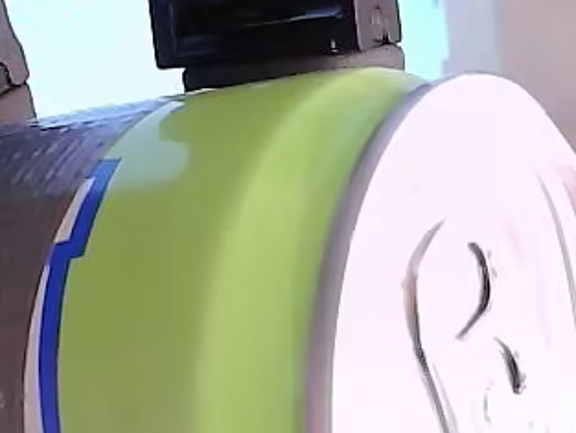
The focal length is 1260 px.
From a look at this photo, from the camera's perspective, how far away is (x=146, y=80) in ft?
1.098

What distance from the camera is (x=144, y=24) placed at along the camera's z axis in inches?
13.10

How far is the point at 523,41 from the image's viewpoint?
96.65 inches

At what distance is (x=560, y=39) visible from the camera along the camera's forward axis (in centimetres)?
241.8

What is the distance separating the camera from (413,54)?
1.731 feet

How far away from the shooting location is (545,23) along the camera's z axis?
2.415m

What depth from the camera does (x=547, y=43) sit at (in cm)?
243.5
